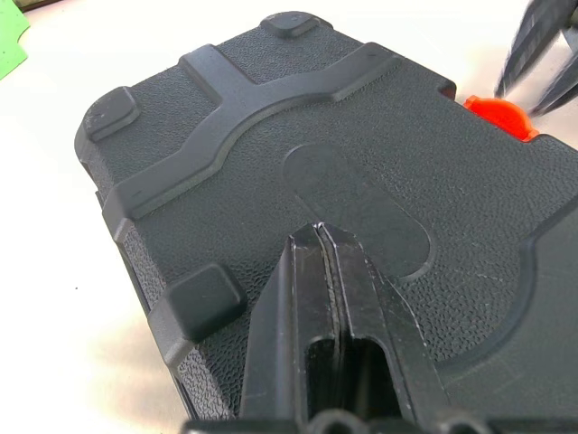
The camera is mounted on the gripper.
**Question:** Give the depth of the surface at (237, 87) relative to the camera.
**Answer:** It's roughly 15.0 centimetres from the lens.

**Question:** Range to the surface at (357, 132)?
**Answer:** About 13.4 centimetres.

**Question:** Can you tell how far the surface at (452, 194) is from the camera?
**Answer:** Somewhere near 11.4 centimetres.

